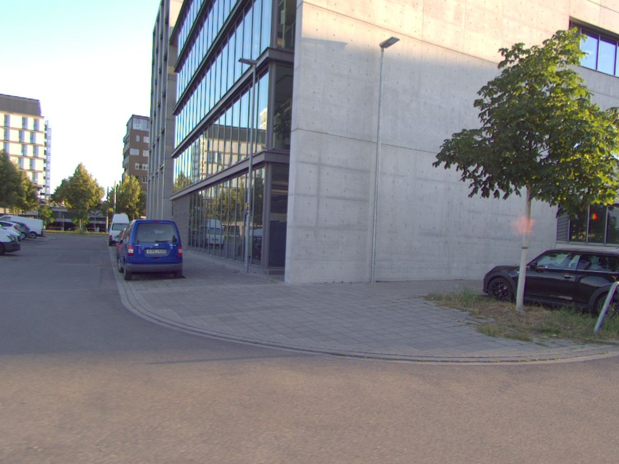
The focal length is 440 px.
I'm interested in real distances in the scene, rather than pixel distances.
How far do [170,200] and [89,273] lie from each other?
23372 millimetres

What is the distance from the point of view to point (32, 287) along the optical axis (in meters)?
9.98

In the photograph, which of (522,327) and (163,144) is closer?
(522,327)

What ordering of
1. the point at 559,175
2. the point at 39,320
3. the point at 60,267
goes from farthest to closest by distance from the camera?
the point at 60,267
the point at 559,175
the point at 39,320

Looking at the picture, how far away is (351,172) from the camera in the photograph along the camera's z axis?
543 inches

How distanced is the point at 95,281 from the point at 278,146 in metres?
7.68

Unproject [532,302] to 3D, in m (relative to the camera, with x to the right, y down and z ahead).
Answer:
(4.75, 1.46, 9.84)

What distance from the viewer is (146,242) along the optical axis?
42.0ft

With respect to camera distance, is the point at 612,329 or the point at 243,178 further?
the point at 243,178

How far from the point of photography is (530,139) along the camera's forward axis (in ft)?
32.2

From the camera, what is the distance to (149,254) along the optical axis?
12.8 m

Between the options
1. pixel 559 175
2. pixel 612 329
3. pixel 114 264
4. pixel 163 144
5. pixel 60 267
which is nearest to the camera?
pixel 612 329

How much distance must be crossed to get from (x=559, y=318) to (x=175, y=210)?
96.9 ft

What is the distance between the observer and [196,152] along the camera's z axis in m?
27.0

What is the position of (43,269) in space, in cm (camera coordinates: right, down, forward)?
(-876, 118, 1387)

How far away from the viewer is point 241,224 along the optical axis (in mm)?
17787

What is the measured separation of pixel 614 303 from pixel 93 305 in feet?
31.8

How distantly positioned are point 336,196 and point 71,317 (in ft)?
27.5

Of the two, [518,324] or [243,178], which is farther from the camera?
[243,178]

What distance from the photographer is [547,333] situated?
7496mm

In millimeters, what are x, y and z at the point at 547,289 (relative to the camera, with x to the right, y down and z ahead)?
(5251, 1233, 10217)

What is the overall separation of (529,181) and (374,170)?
215 inches

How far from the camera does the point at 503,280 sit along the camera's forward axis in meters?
11.4
